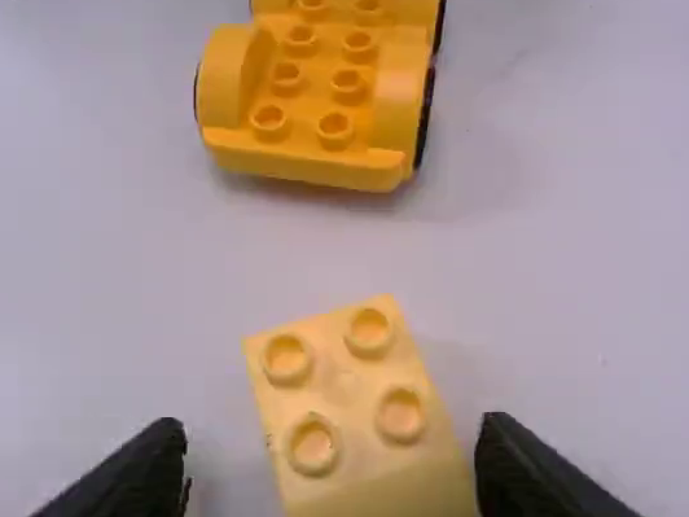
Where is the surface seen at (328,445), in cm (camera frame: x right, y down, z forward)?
(-0.3, 3.1, 8.5)

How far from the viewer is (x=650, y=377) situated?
0.378ft

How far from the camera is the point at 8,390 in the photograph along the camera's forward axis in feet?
0.380

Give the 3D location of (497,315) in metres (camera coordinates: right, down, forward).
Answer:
(0.037, 0.014, 0.124)

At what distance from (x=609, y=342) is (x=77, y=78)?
0.182 m

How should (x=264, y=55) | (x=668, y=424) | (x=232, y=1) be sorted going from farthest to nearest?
(x=232, y=1) > (x=264, y=55) > (x=668, y=424)

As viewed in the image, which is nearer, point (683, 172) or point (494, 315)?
point (494, 315)

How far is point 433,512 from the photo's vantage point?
0.084 meters

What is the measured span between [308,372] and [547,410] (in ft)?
0.184

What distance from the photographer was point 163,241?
0.447 ft

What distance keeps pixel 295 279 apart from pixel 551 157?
8.3 cm

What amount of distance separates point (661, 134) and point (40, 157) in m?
0.188

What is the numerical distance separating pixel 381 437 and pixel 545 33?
156mm

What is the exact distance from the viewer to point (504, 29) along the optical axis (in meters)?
0.179

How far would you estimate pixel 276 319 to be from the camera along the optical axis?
124mm

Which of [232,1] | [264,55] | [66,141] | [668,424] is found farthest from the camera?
[232,1]

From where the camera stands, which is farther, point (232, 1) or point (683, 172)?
point (232, 1)

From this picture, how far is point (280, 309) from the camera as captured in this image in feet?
0.411

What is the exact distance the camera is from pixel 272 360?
0.094 metres

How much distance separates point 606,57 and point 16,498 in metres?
0.207

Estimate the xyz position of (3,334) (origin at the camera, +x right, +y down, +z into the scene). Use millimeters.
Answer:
(-85, 19, 123)

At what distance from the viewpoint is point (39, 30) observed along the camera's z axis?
0.608 ft

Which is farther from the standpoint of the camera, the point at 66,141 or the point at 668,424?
the point at 66,141
